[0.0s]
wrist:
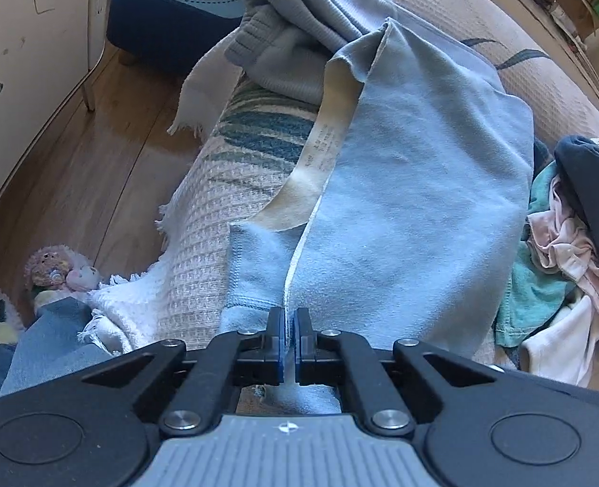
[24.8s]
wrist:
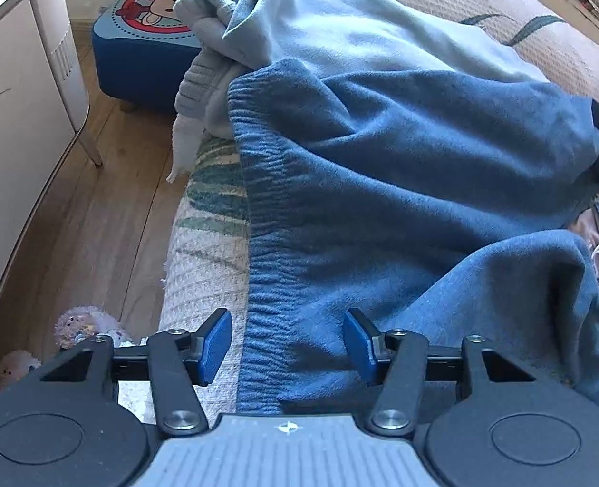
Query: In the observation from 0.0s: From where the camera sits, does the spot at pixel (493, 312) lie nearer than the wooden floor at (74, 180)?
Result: yes
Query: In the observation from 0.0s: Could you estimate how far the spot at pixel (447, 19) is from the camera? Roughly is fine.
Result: 36 cm
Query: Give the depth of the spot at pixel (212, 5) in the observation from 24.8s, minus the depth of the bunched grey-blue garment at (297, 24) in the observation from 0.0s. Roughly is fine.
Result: -3 cm
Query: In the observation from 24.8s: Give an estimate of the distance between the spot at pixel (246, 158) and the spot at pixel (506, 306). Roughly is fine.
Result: 17 cm
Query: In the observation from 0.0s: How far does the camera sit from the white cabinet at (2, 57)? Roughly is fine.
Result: 19 cm
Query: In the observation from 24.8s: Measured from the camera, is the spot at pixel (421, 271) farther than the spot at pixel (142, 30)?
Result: no
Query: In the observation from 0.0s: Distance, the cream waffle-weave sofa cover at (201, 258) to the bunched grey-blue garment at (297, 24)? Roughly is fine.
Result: 19 cm
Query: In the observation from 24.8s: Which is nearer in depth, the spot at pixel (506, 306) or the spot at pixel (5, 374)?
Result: the spot at pixel (506, 306)
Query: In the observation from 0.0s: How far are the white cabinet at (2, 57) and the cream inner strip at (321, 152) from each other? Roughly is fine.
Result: 29 cm
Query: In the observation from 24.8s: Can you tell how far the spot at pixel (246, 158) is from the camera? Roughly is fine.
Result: 18 cm
